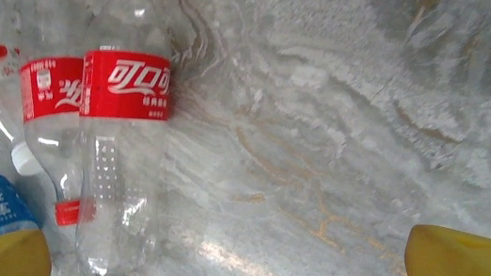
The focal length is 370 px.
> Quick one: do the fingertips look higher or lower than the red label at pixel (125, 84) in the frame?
In the frame, the fingertips appear lower than the red label at pixel (125, 84).
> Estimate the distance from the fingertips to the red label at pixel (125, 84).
Measured at the fingertips, my distance to the red label at pixel (125, 84) is 171 millimeters.
